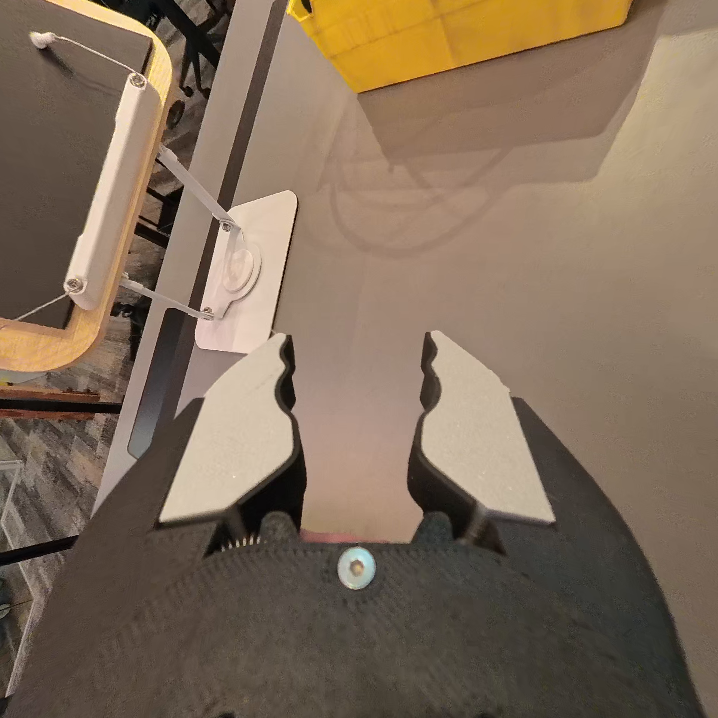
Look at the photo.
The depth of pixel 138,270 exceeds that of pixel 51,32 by 210.2 cm.
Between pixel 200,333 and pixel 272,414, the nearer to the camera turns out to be pixel 272,414.
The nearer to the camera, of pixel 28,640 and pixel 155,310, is pixel 155,310.
